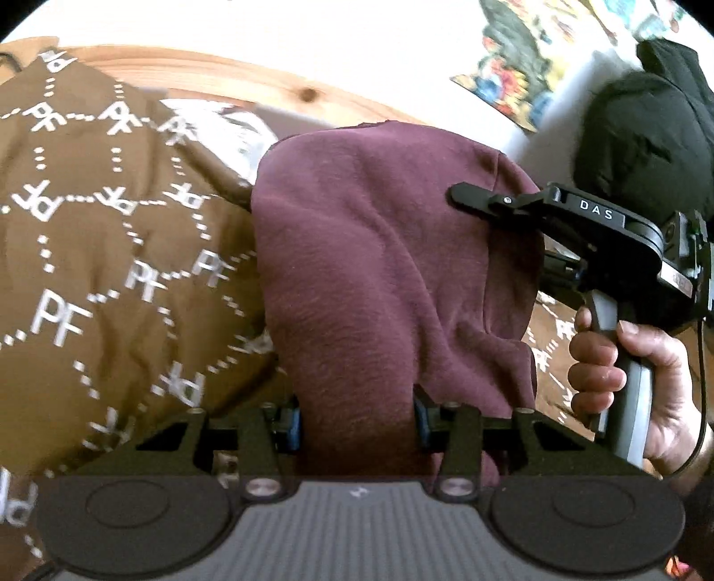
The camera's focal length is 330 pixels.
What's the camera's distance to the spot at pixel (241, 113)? about 344 millimetres
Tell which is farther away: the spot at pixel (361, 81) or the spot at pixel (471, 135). the spot at pixel (471, 135)
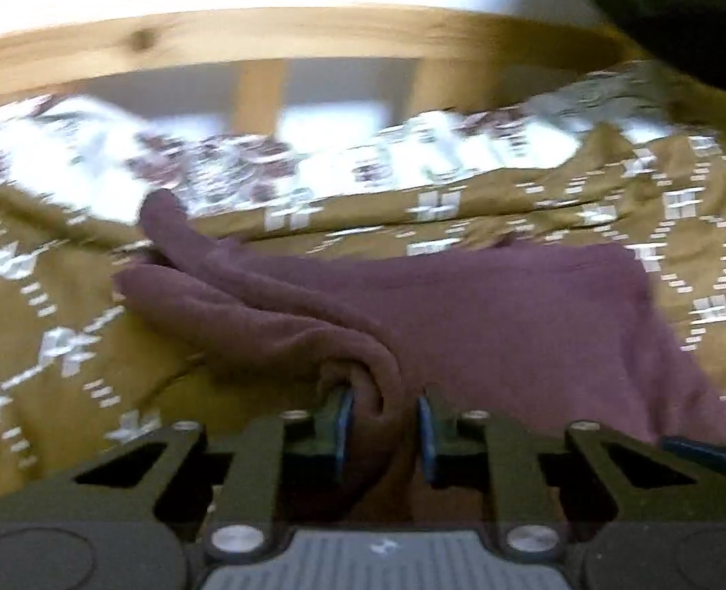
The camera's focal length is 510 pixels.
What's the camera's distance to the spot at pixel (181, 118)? about 454 millimetres
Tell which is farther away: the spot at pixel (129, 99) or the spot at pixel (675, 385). the spot at pixel (129, 99)
